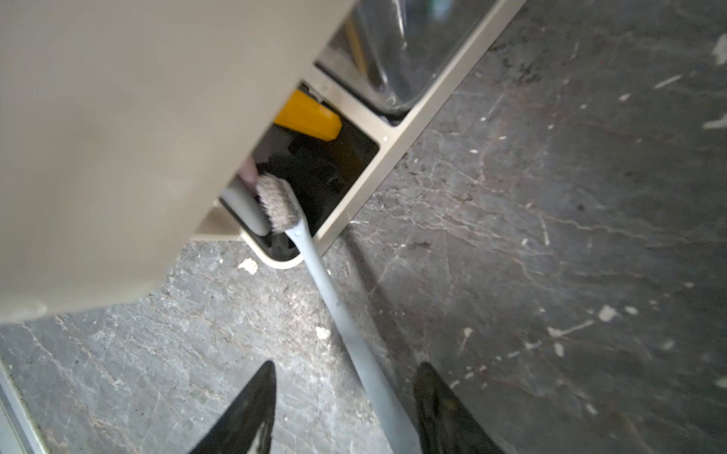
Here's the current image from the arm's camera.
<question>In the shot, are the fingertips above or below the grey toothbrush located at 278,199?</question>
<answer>The fingertips appear below the grey toothbrush located at 278,199 in the shot.</answer>
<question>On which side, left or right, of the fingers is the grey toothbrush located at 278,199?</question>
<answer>Confirmed: left.</answer>
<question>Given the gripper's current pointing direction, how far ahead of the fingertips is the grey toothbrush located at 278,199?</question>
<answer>Estimated 32 mm.</answer>
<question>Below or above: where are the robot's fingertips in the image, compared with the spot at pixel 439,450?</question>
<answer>In the image, the robot's fingertips are above the spot at pixel 439,450.</answer>
